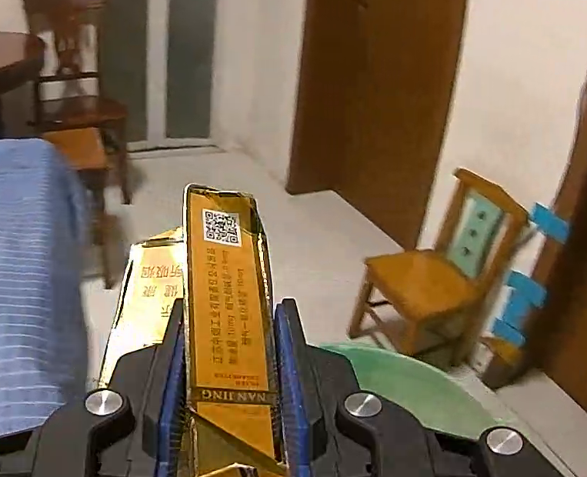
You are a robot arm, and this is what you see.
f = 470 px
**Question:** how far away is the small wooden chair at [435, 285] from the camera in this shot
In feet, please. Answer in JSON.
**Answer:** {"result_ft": 4.3}

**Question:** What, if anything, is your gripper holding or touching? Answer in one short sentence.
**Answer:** It is holding a gold carton with a QR code on it.

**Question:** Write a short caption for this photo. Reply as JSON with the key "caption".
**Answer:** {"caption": "A gripper in a tiled room with wooden chairs and a blue-covered surface nearby"}

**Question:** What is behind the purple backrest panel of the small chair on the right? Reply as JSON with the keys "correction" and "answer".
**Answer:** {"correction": "The chair's backrest panel is light green, not purple.", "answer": "A pale wall is behind it."}

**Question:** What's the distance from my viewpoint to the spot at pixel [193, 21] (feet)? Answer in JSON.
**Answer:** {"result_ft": 7.6}

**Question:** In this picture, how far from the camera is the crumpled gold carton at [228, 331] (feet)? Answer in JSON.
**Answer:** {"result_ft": 0.4}

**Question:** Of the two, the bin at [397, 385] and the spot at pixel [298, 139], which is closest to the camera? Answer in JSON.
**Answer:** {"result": "bin at [397, 385]"}

